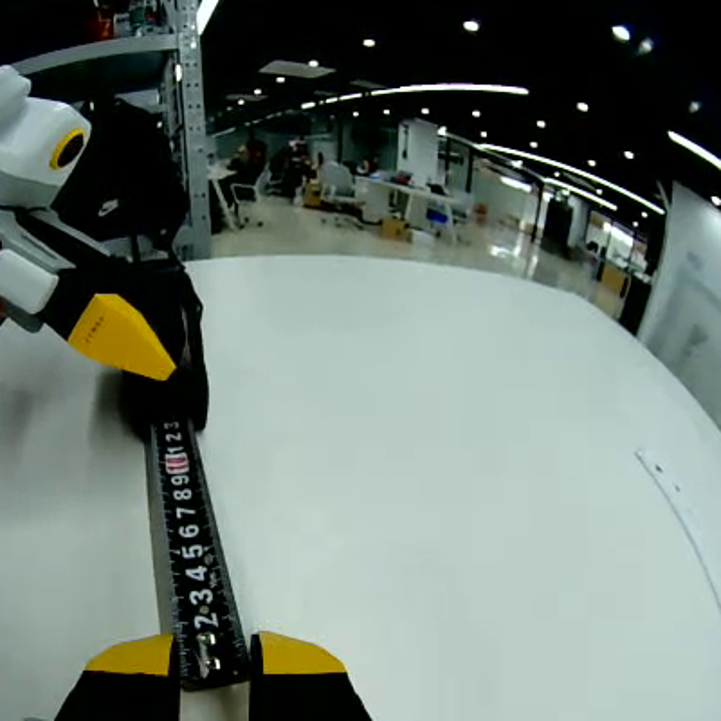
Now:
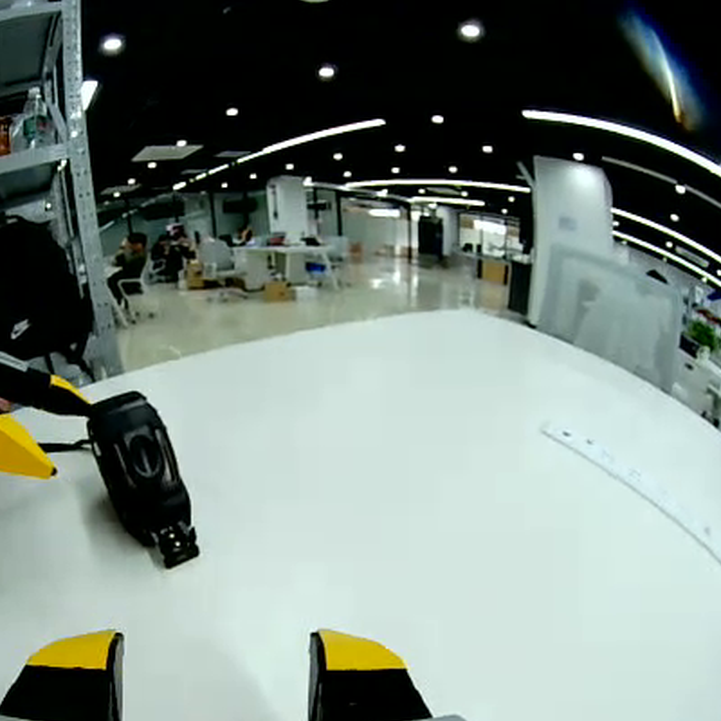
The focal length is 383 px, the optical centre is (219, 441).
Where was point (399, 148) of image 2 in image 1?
[540, 124]
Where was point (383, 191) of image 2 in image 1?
[517, 162]
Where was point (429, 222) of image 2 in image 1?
[559, 208]
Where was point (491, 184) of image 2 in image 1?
[626, 192]
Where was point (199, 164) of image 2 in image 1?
[330, 88]
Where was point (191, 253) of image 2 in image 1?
[312, 172]
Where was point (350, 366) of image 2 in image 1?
[446, 310]
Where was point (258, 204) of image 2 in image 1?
[388, 140]
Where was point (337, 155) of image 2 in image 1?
[476, 113]
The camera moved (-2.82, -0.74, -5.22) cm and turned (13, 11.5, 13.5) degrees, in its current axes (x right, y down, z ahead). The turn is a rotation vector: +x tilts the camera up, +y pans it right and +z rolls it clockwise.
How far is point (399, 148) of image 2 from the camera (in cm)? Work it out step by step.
Match in image 1: (540, 124)
Lens distortion: too large to triangulate
Depth ≈ 410.7 cm
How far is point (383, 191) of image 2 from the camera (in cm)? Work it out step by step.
Match in image 1: (517, 162)
Lens distortion: too large to triangulate
Depth ≈ 486.6 cm
